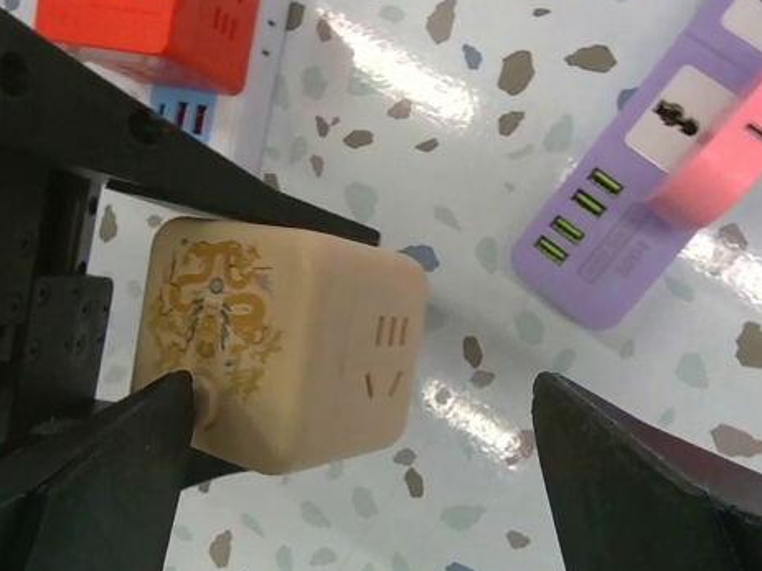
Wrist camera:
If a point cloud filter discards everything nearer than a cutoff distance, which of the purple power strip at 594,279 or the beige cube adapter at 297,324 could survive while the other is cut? the purple power strip
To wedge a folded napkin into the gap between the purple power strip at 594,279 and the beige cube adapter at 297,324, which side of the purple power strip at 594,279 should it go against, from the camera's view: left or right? left
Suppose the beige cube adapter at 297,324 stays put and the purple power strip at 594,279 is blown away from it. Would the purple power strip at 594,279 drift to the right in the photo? yes
